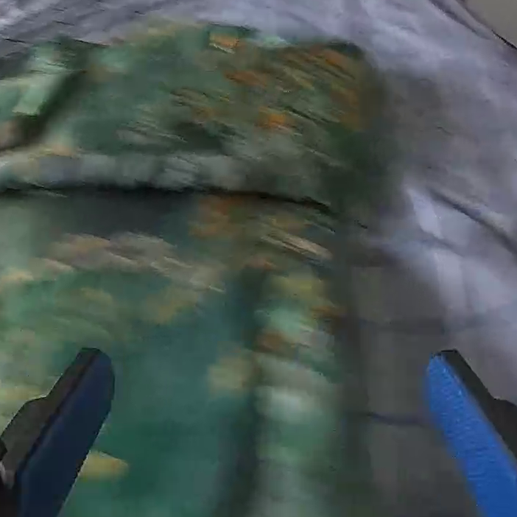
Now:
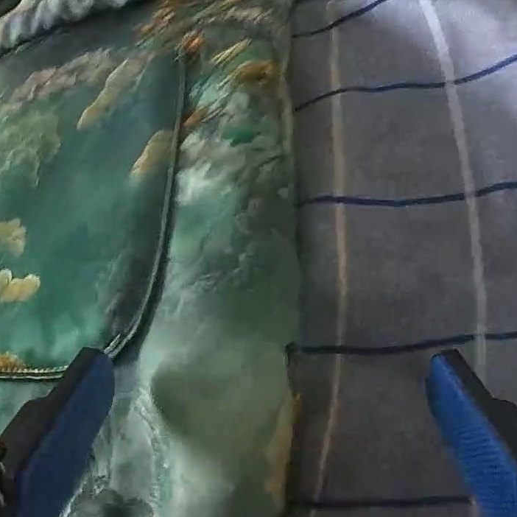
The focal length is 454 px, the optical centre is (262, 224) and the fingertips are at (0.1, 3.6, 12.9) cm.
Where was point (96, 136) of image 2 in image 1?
[171, 333]
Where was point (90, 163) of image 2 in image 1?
[167, 358]
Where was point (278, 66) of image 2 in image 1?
[343, 308]
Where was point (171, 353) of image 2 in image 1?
out of view
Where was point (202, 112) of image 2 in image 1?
[279, 337]
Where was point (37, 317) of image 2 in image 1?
[124, 495]
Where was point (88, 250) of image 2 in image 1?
[176, 442]
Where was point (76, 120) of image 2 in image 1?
[147, 311]
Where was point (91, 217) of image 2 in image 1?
[176, 412]
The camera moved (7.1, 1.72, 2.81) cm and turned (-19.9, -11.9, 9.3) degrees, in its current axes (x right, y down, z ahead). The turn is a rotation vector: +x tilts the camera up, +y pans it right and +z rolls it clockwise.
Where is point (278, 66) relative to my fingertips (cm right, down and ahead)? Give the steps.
Match in image 1: (343, 308)
Lens distortion: small
Corrected for the turn = (343, 308) rotated by (19.9, 11.9, -9.3) degrees = (447, 126)
Disparity in x = 447 − 278 = 169 px
Pixels from centre = 447 − 262 = 185 px
Depth = (focal length × move right − pixels from centre × move ahead) / disparity = (454 × 7.1 − 185 × 2.81) / 169 = (3223.4 − 519.85) / 169 = 2703.55 / 169 = 16.0 cm
Right of the camera ≈ 0.6 cm
Down from the camera ≈ -5.8 cm
From the fingertips = (right, down, depth) − fingertips = (0.6, -5.8, 16.0) − (0.1, 3.6, 12.9) = (0.5, -9.4, 3.1) cm
Is that point where the fingertips would close? no
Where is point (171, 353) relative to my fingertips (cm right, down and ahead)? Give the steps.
Match in image 1: out of view, so can't triangulate
Depth ≈ 11.2 cm
Right of the camera = (x − centre x) × depth / focal length = (171 − 262) × 11.2 / 454 = -2.2 cm
Down from the camera = (y − centre y) × depth / focal length = (353 − 224) × 11.2 / 454 = 3.2 cm
From the fingertips = (right, down, depth) − fingertips = (-2.2, 3.2, 11.2) − (0.1, 3.6, 12.9) = (-2.3, -0.4, -1.7) cm
Is that point where the fingertips would close? maybe
